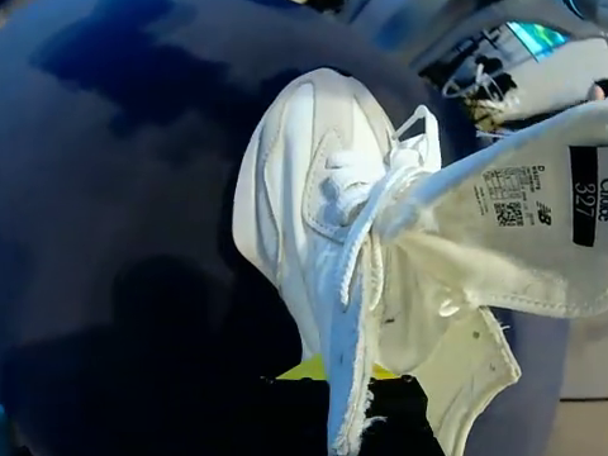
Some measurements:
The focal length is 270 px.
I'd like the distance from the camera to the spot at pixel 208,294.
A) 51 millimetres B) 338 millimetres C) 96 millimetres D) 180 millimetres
D) 180 millimetres
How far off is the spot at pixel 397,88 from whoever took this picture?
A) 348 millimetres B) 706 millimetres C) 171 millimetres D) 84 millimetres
A) 348 millimetres
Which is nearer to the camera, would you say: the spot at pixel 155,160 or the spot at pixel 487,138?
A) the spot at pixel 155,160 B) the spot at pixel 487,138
A) the spot at pixel 155,160
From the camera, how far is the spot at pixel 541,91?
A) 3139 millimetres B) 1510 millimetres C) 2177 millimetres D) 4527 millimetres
B) 1510 millimetres
